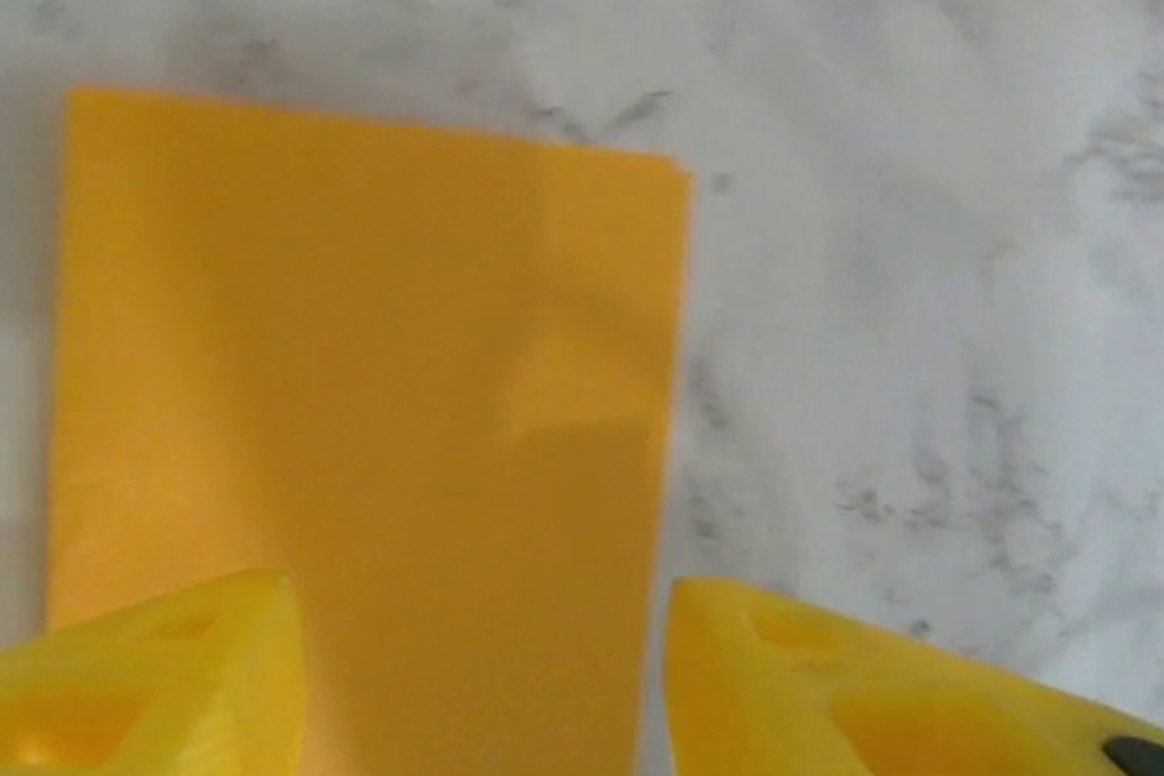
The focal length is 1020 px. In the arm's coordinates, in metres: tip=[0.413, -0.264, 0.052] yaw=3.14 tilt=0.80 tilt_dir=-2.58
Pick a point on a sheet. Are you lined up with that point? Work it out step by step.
Sheet: pixel (363, 394)
Going straight down, the gripper lands at: (282, 523)
Error right in the picture: about 0.012 m
Error up in the picture: about 0.014 m
Picture right, in the arm's axes = (cos(yaw), sin(yaw)) = (cos(3.14), sin(3.14)) = (-1.000, 0.002)
Picture up, in the arm's axes = (-sin(yaw), cos(yaw)) = (-0.002, -1.000)
Move = error right * picture right + error up * picture up = 0.012 * (-1.000, 0.002) + 0.014 * (-0.002, -1.000) = (-0.012, -0.014) m
New position = tip + move = (0.413, -0.264) + (-0.012, -0.014) = (0.401, -0.278) m
Distance to move = sqrt((-0.012)^2 + (-0.014)^2) = 0.018 m
Lined up (within 0.02 m)? 0.018 < 0.02, so yes
